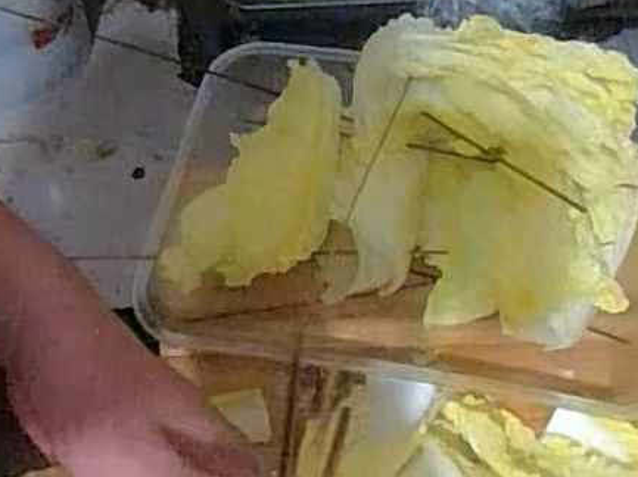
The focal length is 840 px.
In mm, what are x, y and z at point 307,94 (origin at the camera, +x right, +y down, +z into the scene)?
(-8, -103, 589)

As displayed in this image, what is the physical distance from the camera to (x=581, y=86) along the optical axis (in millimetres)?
530

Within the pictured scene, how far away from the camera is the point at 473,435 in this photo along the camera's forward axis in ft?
1.833

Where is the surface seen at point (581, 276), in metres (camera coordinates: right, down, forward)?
(0.162, 0.022, 0.516)

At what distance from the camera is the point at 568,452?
56.0 cm

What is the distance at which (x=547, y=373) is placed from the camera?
1.964ft

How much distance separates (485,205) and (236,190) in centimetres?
16.2

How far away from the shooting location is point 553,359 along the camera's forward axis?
60.1 centimetres

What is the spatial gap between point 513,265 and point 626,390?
0.152 meters

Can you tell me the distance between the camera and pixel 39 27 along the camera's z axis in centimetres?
129.7

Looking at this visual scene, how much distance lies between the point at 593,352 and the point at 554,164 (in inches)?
5.74

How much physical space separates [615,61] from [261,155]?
23.9cm

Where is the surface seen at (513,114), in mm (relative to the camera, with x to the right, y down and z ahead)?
(125, -81, 531)

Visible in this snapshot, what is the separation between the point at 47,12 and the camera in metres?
1.298

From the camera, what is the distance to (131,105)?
138.8 centimetres

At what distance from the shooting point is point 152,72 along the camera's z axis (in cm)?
138.3
